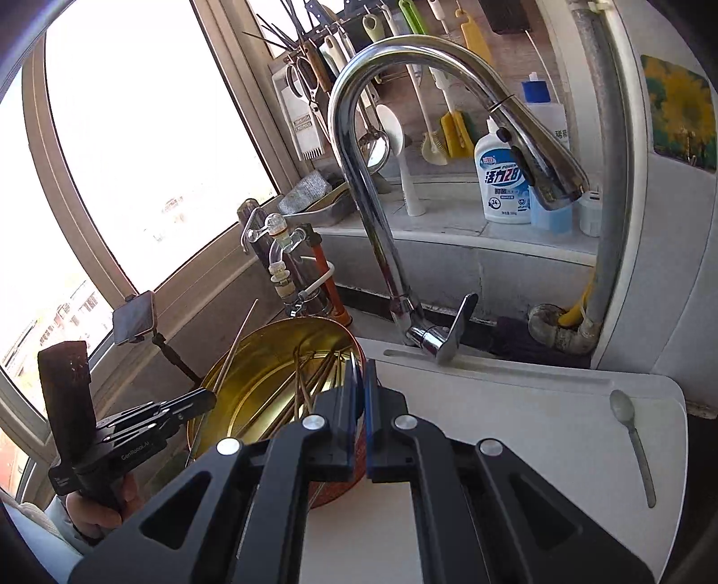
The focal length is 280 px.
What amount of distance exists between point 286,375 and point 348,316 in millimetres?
180

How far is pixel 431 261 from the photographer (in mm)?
446

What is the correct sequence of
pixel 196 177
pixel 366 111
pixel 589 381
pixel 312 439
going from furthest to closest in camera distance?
pixel 196 177 > pixel 366 111 > pixel 589 381 > pixel 312 439

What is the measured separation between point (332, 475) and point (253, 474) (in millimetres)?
24

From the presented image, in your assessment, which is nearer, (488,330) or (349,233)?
(488,330)

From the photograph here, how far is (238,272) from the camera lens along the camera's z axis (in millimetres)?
616

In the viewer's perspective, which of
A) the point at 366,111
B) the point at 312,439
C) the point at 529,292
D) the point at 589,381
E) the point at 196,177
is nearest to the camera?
the point at 312,439

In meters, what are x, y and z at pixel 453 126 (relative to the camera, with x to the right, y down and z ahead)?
(0.135, -0.256, 0.335)

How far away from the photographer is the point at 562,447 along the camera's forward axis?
0.200 metres

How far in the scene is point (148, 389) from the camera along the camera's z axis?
1.547ft

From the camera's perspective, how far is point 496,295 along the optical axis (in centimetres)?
39.8

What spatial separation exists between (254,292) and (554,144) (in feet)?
2.162

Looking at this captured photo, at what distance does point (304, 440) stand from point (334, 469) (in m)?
0.012

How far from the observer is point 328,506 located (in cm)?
24.2

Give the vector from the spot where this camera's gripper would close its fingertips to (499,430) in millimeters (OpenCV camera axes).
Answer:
(150, 109, 122)

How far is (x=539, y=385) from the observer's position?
27.1cm

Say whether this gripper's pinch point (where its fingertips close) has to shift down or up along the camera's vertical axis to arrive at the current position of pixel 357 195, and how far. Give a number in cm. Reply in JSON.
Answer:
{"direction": "up", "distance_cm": 14.9}

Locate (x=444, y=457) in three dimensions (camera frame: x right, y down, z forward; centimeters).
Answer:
(2.2, 4.2, 6.2)

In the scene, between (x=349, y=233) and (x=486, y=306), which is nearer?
(x=486, y=306)

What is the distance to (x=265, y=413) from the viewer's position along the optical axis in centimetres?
37.8

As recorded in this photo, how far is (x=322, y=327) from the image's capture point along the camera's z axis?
15.97 inches

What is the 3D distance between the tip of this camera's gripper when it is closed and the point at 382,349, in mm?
292

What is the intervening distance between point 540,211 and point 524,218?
0.060 metres

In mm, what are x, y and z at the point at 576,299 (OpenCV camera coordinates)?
(298, 2, 295)

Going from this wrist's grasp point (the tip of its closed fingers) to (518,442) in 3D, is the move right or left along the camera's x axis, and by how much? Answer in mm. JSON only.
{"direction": "right", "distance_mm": 167}

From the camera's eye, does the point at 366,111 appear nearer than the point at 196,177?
Yes

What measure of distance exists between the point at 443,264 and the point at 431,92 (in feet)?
0.928
